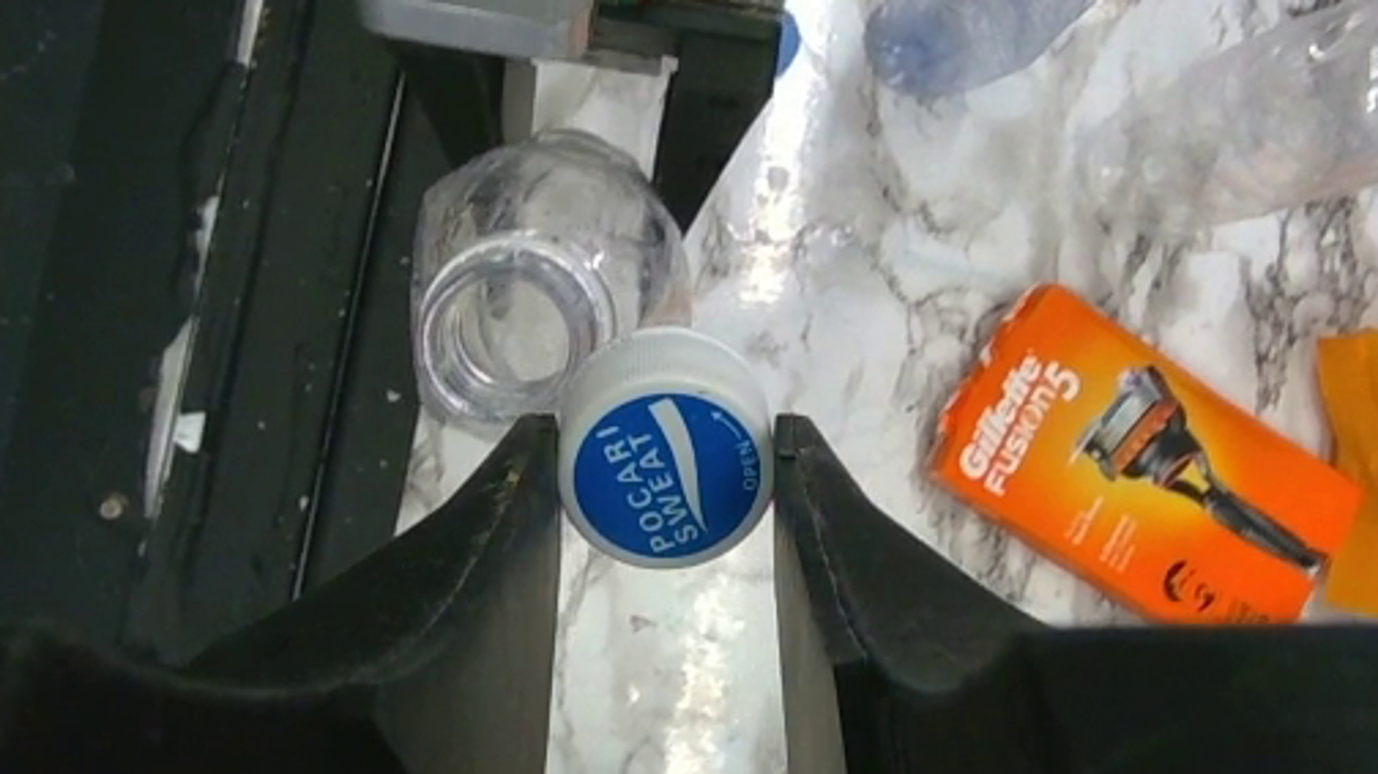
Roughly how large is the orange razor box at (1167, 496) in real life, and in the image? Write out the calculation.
Physical span ≈ 18.1 cm
Edge pixels: (978, 370), (1310, 591)
Span in the image = √((1310 - 978)² + (591 - 370)²) = 399 px
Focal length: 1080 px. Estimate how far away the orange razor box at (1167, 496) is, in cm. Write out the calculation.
Distance = focal length × physical span / span in the image = 1080 × 18.1 / 399 = 49.0 cm
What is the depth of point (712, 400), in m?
0.136
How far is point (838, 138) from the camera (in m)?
0.484
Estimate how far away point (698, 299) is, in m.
0.472
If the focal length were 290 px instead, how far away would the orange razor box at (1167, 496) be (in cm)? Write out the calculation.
Distance = focal length × physical span / span in the image = 290 × 18.1 / 399 = 13.2 cm
